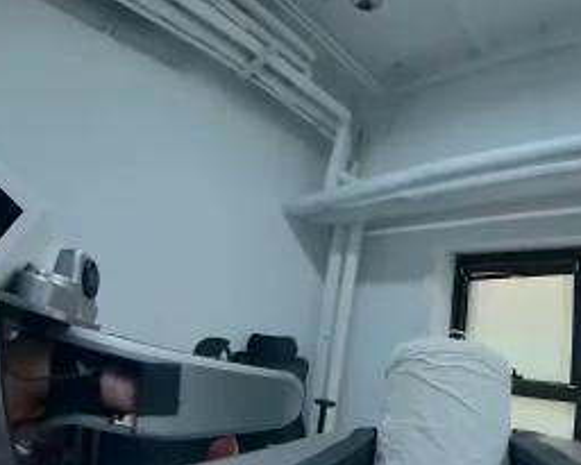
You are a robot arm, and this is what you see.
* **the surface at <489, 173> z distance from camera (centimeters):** 149.7
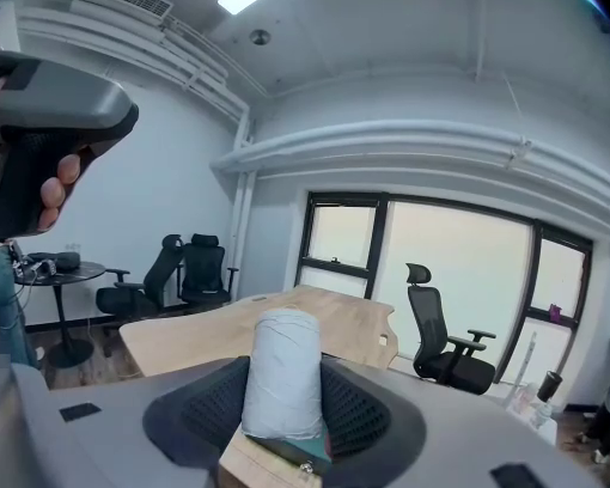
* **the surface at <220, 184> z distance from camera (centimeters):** 230.4
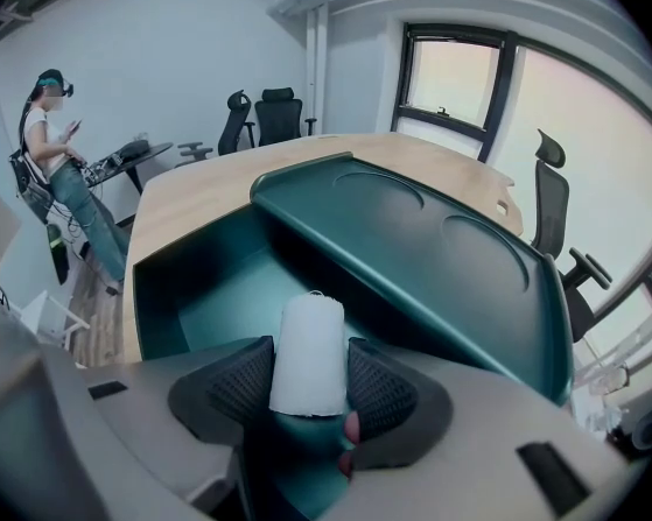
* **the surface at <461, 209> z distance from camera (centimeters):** 14.1
